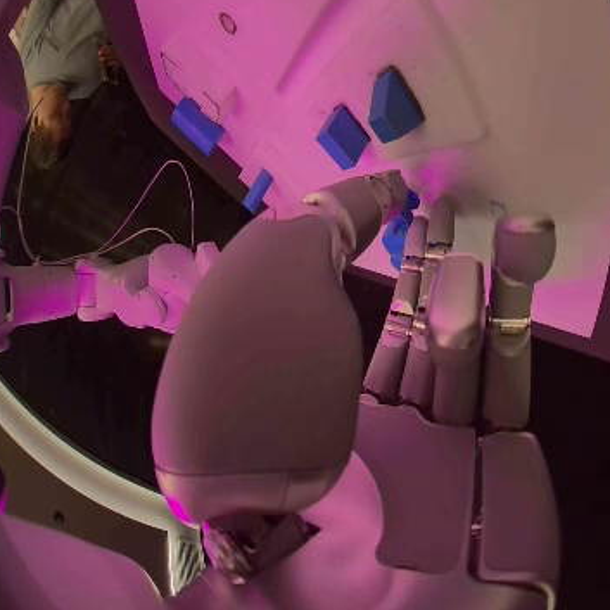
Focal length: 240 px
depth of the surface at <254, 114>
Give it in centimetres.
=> The depth is 17.8 cm.
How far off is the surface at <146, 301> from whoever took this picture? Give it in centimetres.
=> 34.1 cm or so.
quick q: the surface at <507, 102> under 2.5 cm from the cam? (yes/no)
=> no
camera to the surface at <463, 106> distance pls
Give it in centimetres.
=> About 6.2 cm.
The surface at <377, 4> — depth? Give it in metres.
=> Looks like 0.051 m.
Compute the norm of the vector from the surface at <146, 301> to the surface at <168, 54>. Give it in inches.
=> Close to 11.7 in.
